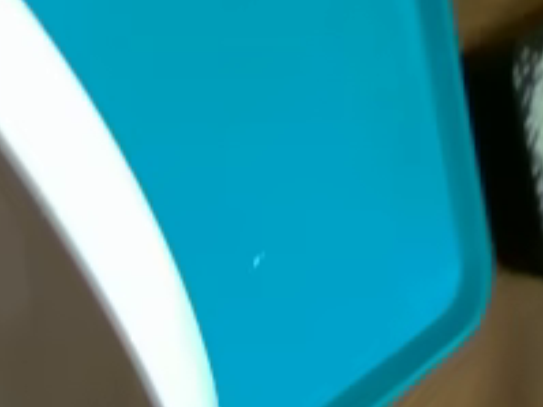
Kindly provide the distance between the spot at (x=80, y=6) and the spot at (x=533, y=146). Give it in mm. The distance is about 395 millimetres.
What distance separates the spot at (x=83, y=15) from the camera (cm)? It's roughly 38.1 centimetres from the lens.
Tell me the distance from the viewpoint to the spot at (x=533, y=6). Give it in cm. It's 69.5 centimetres away.
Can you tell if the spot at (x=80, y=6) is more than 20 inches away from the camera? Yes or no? No
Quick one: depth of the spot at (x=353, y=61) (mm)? 525 millimetres from the camera.
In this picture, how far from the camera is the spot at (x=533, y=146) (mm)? I'd say 661 millimetres.
